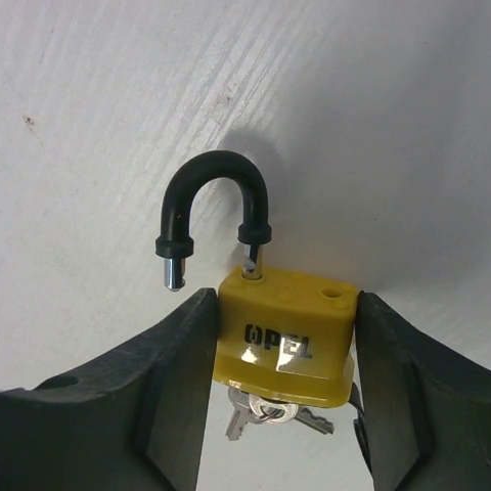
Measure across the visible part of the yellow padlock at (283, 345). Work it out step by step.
Real span ≈ 4.1 cm
Endpoints: (276, 399), (294, 272)
Span in pixels = √((294 - 276)² + (399 - 272)²) = 128 px
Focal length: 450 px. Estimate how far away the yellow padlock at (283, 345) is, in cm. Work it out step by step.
Distance from the camera = focal length × real span / span in pixels = 450 × 4.1 / 128 = 14.4 cm
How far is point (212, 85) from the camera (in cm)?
13.2
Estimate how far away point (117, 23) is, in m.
0.127
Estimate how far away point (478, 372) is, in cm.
8.0
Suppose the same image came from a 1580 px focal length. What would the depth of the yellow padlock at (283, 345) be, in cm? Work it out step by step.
Distance from the camera = focal length × real span / span in pixels = 1580 × 4.1 / 128 = 50.6 cm
